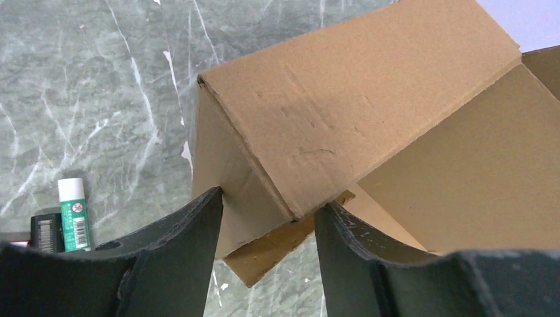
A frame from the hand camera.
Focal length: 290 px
Q: If you had to point to where the green-and-white tube is, would you point left or right of centre? Format: JSON
A: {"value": "left"}
Q: Is the green-and-white tube in the direction the gripper goes when it moves right in the camera image? Format: JSON
A: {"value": "no"}
